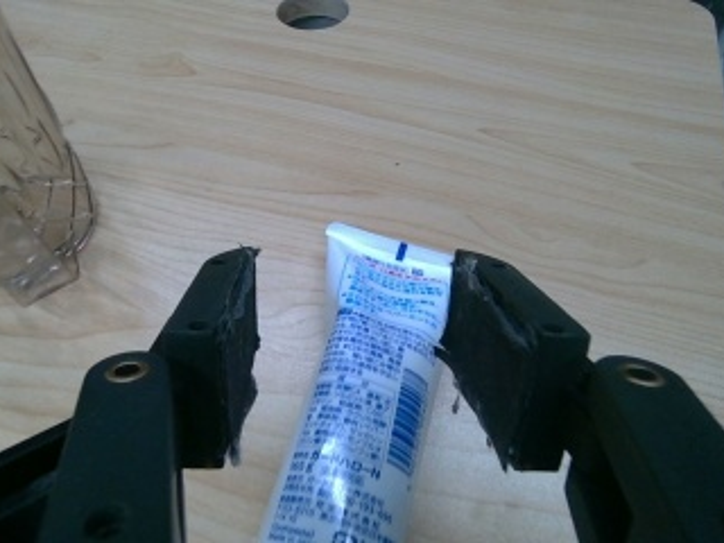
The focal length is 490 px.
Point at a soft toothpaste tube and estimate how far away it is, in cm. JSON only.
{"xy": [342, 492], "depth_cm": 12.9}
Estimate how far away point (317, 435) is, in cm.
14.0
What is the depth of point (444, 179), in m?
0.241
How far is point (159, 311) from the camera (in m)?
0.206
